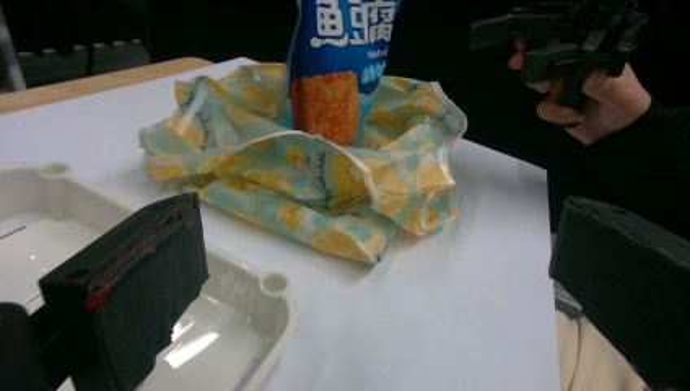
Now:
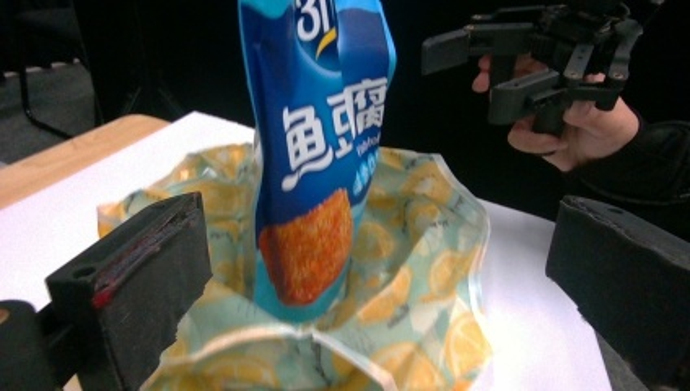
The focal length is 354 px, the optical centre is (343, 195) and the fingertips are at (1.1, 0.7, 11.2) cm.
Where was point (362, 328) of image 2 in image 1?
[355, 148]
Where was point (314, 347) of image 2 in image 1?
[320, 156]
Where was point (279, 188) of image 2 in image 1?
[308, 43]
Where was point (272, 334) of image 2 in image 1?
[292, 133]
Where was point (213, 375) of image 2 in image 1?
[247, 178]
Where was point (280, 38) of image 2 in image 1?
out of view
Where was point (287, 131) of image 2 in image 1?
[317, 5]
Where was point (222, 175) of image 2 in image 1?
[264, 80]
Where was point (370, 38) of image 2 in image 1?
out of view
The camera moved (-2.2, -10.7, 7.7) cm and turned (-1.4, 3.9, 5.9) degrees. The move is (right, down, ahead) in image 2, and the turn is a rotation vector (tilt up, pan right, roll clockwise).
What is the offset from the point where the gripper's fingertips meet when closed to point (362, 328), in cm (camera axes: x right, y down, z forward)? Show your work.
In image 1: (355, 148)
Lens distortion: small
With the camera's turn undone = (355, 148) rotated by (1.4, -3.9, -5.9) degrees = (326, 139)
Shift in y = 139 − 328 = -189 px
Pixels from centre = 139 − 195 = -56 px
Depth = (focal length × move down − pixels from centre × move ahead) / shift = (354 × (-10.7) − (-56) × 7.7) / (-189) = (-3787.8 − (-431.2)) / (-189) = -3356.6 / (-189) = 17.8 cm
Right of the camera = (x − centre x) × depth / focal length = (362 − 343) × 17.8 / 354 = 1.0 cm
Down from the camera = (y − centre y) × depth / focal length = (328 − 195) × 17.8 / 354 = 6.7 cm
From the fingertips = (right, down, depth) − fingertips = (1.0, 6.7, 17.8) − (1.1, 0.7, 11.2) = (-0.1, 6.0, 6.6) cm
Would the fingertips close on that exact spot? no
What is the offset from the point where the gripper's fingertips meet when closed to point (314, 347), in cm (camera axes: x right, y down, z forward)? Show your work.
In image 1: (320, 156)
Lens distortion: small
With the camera's turn undone = (320, 156) rotated by (1.4, -3.9, -5.9) degrees = (291, 151)
Shift in y = 151 − 347 = -196 px
Pixels from centre = 151 − 195 = -44 px
Depth = (focal length × move down − pixels from centre × move ahead) / shift = (354 × (-10.7) − (-44) × 7.7) / (-196) = (-3787.8 − (-338.8)) / (-196) = -3449 / (-196) = 17.6 cm
Right of the camera = (x − centre x) × depth / focal length = (314 − 343) × 17.6 / 354 = -1.4 cm
Down from the camera = (y − centre y) × depth / focal length = (347 − 195) × 17.6 / 354 = 7.6 cm
From the fingertips = (right, down, depth) − fingertips = (-1.4, 7.6, 17.6) − (1.1, 0.7, 11.2) = (-2.5, 6.9, 6.4) cm
Would the fingertips close on that exact spot? no
